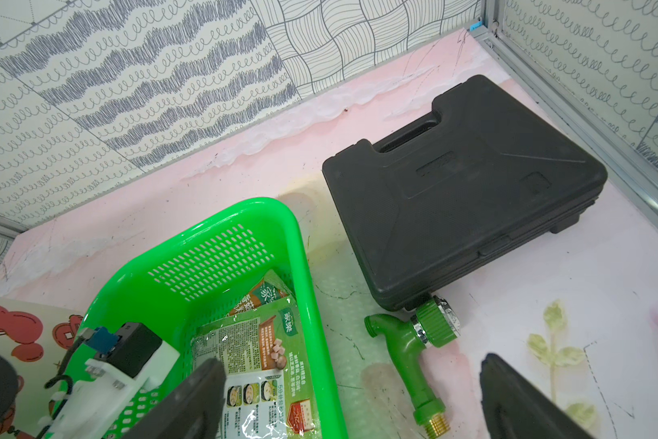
<question>Which way should the camera pan to push the green plastic tap at (431, 327) out of the frame as quickly as possible: right or left?</question>
<answer>Left</answer>
<question>Which side edge of the frame is the green basket at (180, 286) farthest from: left or right?</question>
<answer>Right</answer>
